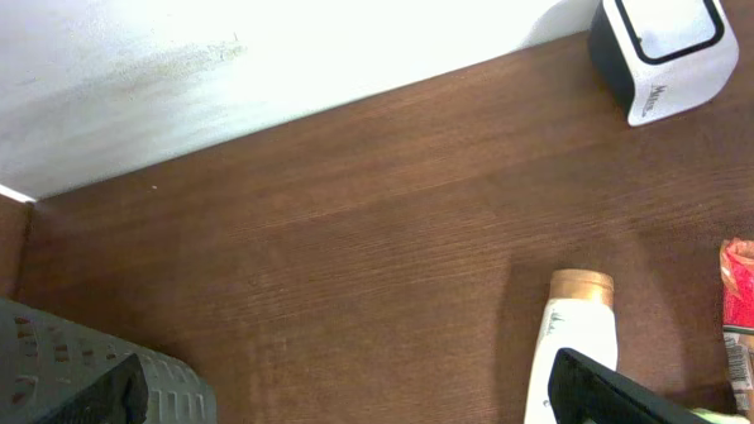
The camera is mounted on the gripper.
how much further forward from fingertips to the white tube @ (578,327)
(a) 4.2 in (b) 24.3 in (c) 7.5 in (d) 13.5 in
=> c
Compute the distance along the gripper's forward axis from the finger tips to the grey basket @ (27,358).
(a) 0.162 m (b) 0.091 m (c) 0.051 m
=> b
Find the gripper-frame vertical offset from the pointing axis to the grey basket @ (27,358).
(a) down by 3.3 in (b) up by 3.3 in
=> a
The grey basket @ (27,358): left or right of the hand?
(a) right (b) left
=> b
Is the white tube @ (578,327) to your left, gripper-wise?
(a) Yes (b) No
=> b
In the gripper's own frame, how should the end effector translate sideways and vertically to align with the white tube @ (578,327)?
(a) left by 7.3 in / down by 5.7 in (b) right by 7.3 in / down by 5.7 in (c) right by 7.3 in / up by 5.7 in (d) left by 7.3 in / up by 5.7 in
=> b
